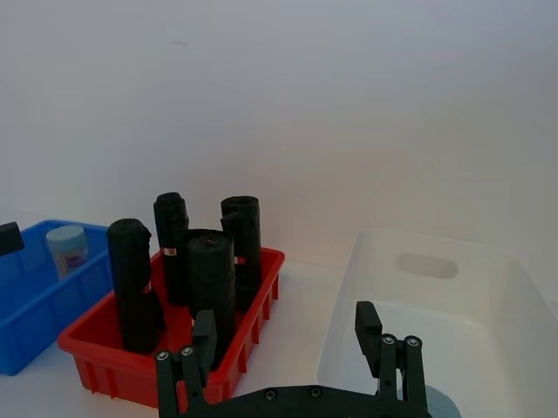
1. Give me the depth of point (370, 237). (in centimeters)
~46.4 cm
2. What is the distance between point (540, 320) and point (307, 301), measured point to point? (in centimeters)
~27.6 cm
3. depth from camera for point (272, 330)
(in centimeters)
~45.0 cm
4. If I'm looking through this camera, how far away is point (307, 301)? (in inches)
~19.9 in
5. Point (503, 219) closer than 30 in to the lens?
Yes
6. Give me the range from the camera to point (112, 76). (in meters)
~0.575 m
